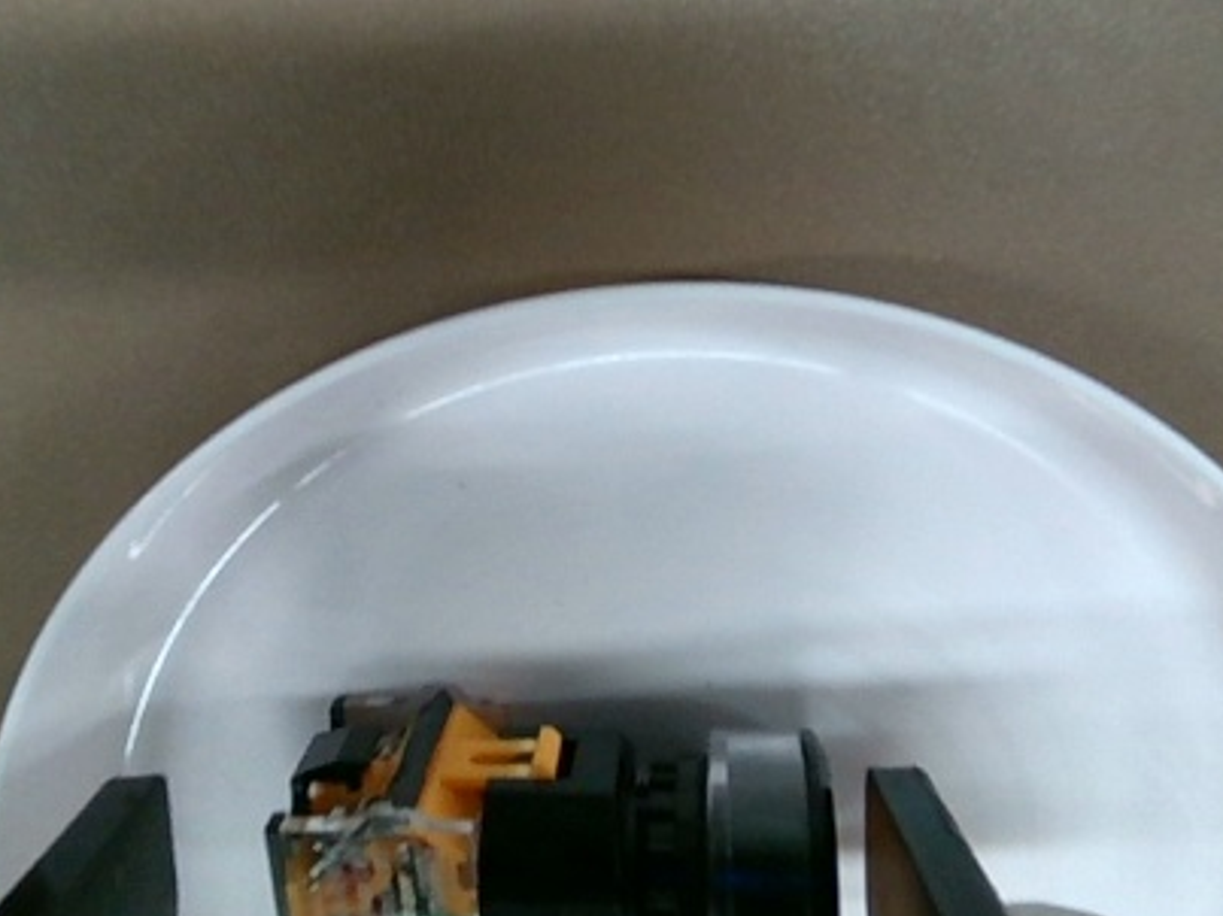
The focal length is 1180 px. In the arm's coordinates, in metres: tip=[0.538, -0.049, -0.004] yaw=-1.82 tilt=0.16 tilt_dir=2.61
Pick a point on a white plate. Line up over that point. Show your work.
White plate: pixel (705, 505)
Going straight down, the gripper lands at: (518, 792)
Offset right in the picture ≈ 0.025 m
Offset up in the picture ≈ 0.044 m
Picture right, in the arm's axes = (cos(yaw), sin(yaw)) = (cos(-1.82), sin(-1.82)) = (-0.247, -0.969)
Picture up, in the arm's axes = (-sin(yaw), cos(yaw)) = (0.969, -0.247)
Move = offset right * picture right + offset up * picture up = 0.025 * (-0.247, -0.969) + 0.044 * (0.969, -0.247) = (0.036, -0.035) m
Goal = tip + move = (0.538, -0.049) + (0.036, -0.035) = (0.574, -0.084) m
Distance to move = sqrt(0.036^2 + (-0.035)^2) = 0.050 m
Lined up already (within 0.02 m)? 0.050 >= 0.02, so no
